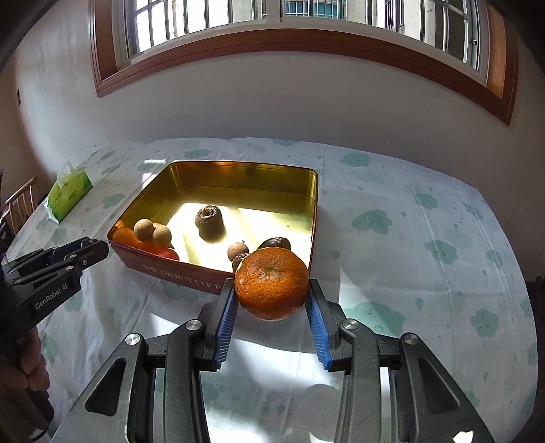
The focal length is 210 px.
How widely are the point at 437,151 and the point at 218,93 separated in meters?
0.665

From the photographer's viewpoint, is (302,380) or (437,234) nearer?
(302,380)

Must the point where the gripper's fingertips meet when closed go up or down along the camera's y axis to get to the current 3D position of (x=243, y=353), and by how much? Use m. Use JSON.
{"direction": "down", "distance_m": 0.073}

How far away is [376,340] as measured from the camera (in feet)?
0.212

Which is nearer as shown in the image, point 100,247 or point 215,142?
point 100,247

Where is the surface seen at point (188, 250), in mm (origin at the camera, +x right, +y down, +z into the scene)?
(-103, 23, 245)

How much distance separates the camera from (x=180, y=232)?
265 millimetres

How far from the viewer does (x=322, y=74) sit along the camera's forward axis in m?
0.410

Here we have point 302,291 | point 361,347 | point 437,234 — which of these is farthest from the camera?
point 437,234

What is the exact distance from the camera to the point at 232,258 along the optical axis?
0.706ft

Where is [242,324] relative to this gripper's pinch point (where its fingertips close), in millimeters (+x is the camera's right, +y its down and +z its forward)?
(-28, 51, 55)

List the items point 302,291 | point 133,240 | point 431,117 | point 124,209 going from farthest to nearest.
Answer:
point 431,117, point 124,209, point 133,240, point 302,291

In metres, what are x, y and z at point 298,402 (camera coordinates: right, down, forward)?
(0.023, 0.143, 0.131)

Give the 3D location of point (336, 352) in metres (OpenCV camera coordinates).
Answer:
(0.024, 0.045, 0.066)

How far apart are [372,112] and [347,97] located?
0.078 metres

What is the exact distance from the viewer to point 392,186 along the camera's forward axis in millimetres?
330

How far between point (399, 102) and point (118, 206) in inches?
27.02

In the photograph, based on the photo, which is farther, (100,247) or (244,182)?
(244,182)

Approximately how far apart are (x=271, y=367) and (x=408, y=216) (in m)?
0.284

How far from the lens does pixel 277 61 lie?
1.346ft

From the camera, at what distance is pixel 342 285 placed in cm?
20.9

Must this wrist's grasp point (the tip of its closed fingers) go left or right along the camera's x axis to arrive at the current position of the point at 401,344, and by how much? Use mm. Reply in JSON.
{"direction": "right", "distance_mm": 49}

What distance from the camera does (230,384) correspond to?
0.471ft

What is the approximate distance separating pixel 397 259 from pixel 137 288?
0.318m

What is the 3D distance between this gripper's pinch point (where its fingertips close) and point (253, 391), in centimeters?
10.0

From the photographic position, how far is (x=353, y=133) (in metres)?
0.498

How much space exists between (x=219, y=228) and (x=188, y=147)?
304 millimetres
